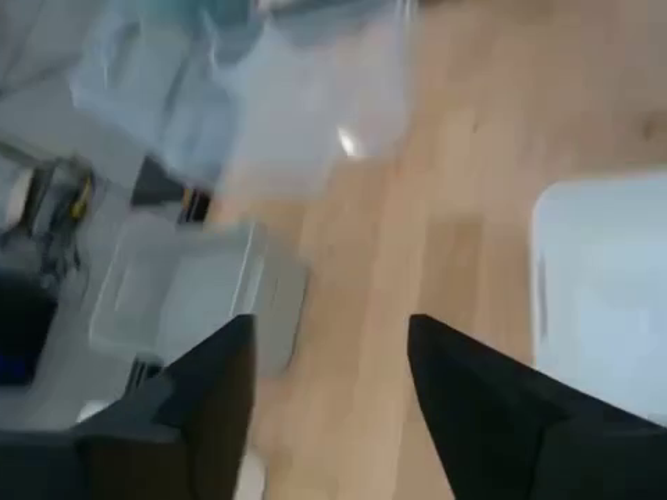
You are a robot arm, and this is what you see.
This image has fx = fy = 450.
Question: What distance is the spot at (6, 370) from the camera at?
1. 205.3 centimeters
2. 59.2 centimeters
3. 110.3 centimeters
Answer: 1. 205.3 centimeters

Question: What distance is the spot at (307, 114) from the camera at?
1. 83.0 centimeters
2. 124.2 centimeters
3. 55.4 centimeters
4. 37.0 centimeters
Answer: 3. 55.4 centimeters

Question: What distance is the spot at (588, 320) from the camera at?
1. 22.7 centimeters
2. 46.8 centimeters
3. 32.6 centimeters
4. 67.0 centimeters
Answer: 3. 32.6 centimeters

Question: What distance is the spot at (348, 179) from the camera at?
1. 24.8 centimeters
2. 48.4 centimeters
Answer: 2. 48.4 centimeters

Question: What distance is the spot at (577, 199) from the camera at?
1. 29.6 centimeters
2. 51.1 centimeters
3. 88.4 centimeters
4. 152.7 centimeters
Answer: 1. 29.6 centimeters

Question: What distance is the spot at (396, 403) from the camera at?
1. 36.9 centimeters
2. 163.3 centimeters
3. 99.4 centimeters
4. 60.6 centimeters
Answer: 1. 36.9 centimeters

